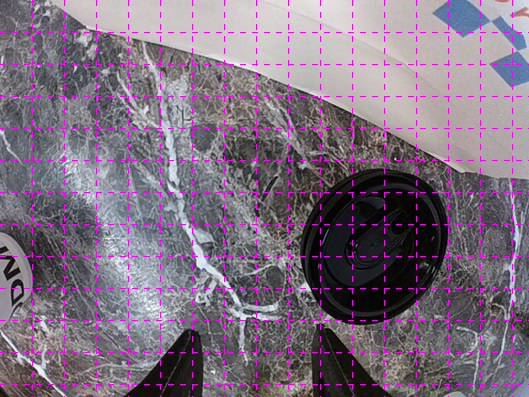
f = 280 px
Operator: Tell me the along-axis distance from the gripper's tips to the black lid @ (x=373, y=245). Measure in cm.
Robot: 6.8 cm
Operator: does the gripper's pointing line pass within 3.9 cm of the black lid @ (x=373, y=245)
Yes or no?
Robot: No
